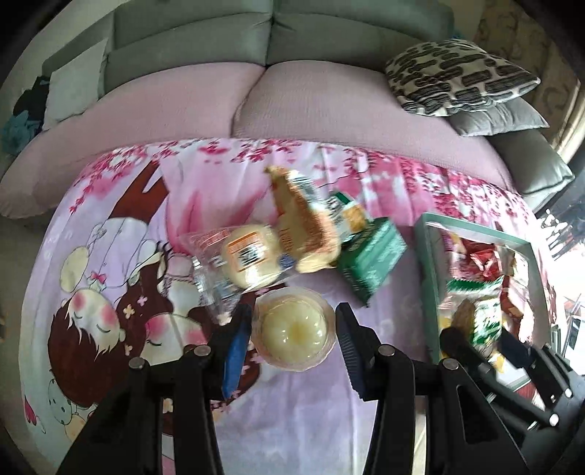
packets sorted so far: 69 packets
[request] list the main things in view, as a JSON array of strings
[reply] ["sofa", "cushions", "table with floral tablecloth", "snack packets", "round clear cup with yellowish contents", "green-rimmed box", "black robot grippers"]
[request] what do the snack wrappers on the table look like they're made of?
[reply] thin plastic or foil
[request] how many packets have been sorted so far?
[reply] 69 packets
[request] Am I right that the pink cloth seen at 311,420 is closer to the camera than the spot at pixel 471,319, or not?
[reply] nope
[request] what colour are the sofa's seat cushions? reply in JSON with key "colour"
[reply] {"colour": "pink"}
